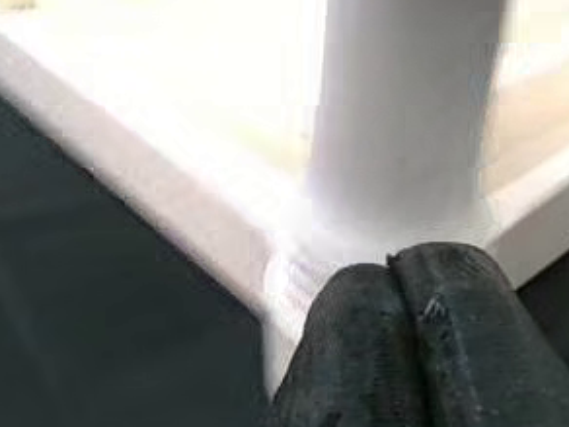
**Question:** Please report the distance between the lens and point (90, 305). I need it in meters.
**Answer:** 0.22 meters.

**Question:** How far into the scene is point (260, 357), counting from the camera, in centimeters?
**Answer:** Somewhere near 20 centimeters.

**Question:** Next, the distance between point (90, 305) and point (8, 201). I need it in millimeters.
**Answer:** That's roughly 58 millimeters.

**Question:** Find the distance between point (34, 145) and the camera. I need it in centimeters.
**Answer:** It's about 28 centimeters away.

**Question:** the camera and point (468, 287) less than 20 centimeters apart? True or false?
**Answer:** true

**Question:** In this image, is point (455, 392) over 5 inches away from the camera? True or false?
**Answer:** false

